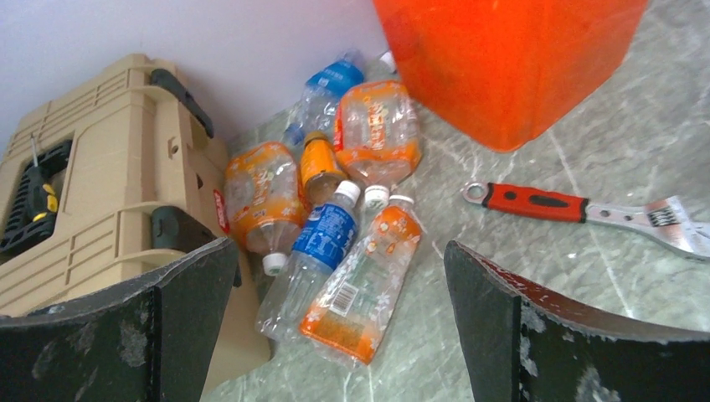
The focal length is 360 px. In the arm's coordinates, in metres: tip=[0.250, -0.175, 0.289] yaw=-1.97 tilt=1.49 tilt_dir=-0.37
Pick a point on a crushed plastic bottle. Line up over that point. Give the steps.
Crushed plastic bottle: pixel (326, 239)
Going straight down, the gripper lands at: (430, 367)
Error right in the image ~ -0.097 m
Error up in the image ~ 0.133 m
Image right, in the arm's axes = (cos(yaw), sin(yaw)) = (cos(-1.97), sin(-1.97)) = (-0.389, -0.921)
Image up, in the arm's axes = (-sin(yaw), cos(yaw)) = (0.921, -0.389)
Move = error right * image right + error up * image up = -0.097 * (-0.389, -0.921) + 0.133 * (0.921, -0.389) = (0.160, 0.038) m
New position = tip + move = (0.250, -0.175) + (0.160, 0.038) = (0.410, -0.137) m
Distance to move = sqrt(0.160**2 + 0.038**2) = 0.164 m
Lined up already (within 0.02 m)? 0.164 >= 0.02, so no
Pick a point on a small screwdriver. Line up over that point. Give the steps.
Small screwdriver: pixel (43, 204)
Going straight down, the gripper lands at: (430, 367)
Error right in the image ~ -0.347 m
Error up in the image ~ 0.130 m
Image right, in the arm's axes = (cos(yaw), sin(yaw)) = (cos(-1.97), sin(-1.97)) = (-0.389, -0.921)
Image up, in the arm's axes = (-sin(yaw), cos(yaw)) = (0.921, -0.389)
Move = error right * image right + error up * image up = -0.347 * (-0.389, -0.921) + 0.130 * (0.921, -0.389) = (0.255, 0.269) m
New position = tip + move = (0.250, -0.175) + (0.255, 0.269) = (0.505, 0.094) m
Distance to move = sqrt(0.255**2 + 0.269**2) = 0.371 m
Lined up already (within 0.02 m)? 0.371 >= 0.02, so no
